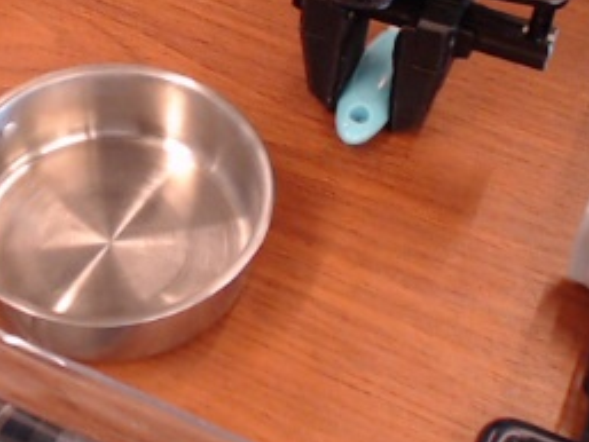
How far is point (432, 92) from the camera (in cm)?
43.2
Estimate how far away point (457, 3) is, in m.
0.415
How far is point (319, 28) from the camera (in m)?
0.435
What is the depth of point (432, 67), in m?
0.425
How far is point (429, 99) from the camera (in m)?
0.435
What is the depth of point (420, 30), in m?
0.417
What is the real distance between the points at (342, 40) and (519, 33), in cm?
5.6
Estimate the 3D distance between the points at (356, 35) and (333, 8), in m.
0.040
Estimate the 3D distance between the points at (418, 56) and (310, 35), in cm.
3.5
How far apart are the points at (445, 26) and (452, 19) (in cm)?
0.3
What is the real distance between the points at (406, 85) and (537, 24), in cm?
4.6
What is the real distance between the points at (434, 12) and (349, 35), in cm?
4.1
